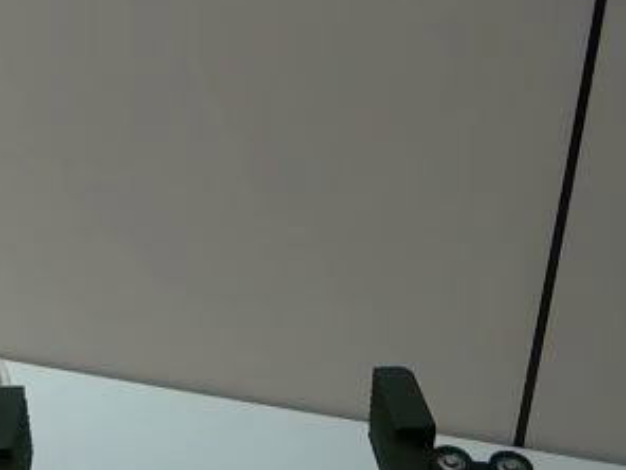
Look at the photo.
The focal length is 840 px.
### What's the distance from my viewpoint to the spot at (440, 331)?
40.8 cm

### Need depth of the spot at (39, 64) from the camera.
37.4 cm

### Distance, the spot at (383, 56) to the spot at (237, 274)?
12.7 cm

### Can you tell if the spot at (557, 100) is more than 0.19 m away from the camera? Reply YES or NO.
YES

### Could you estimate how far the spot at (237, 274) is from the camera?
40.8 cm

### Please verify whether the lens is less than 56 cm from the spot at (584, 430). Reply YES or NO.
YES

